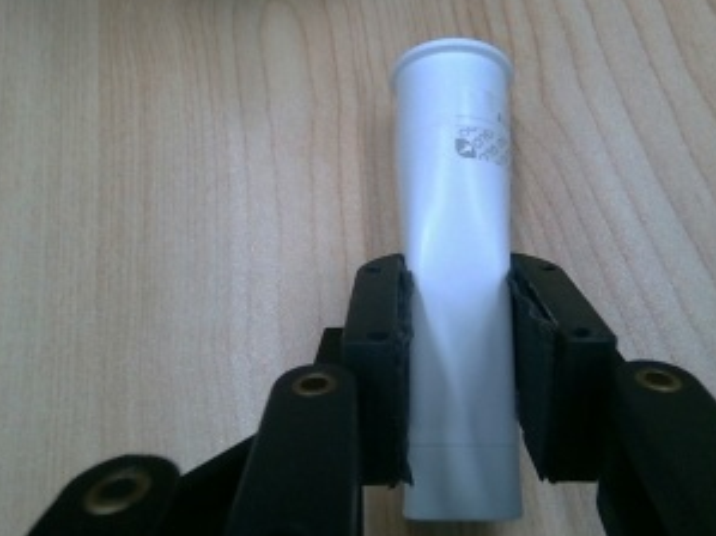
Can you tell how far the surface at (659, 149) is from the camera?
0.12m

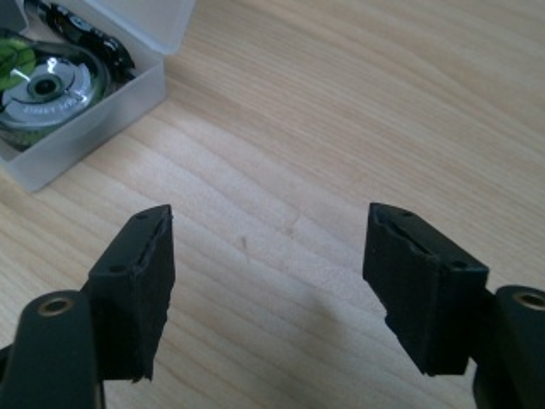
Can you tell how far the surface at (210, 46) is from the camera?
0.18m

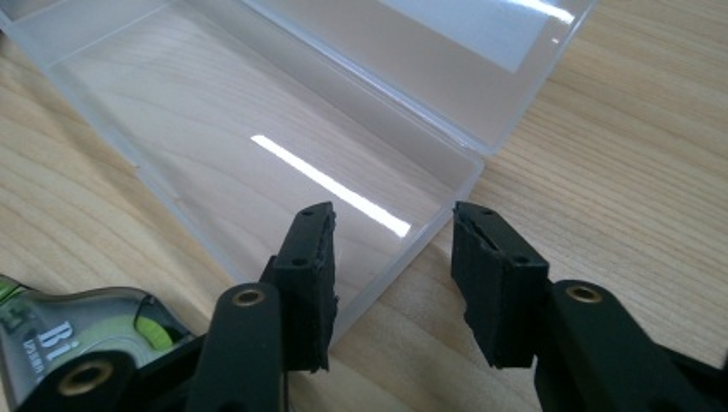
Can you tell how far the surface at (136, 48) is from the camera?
0.16m

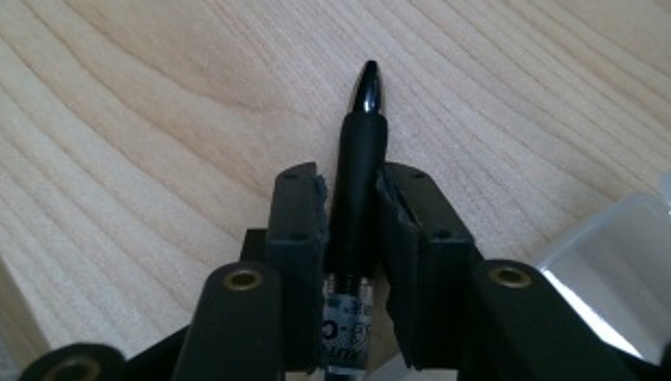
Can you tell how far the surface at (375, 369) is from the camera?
0.09m

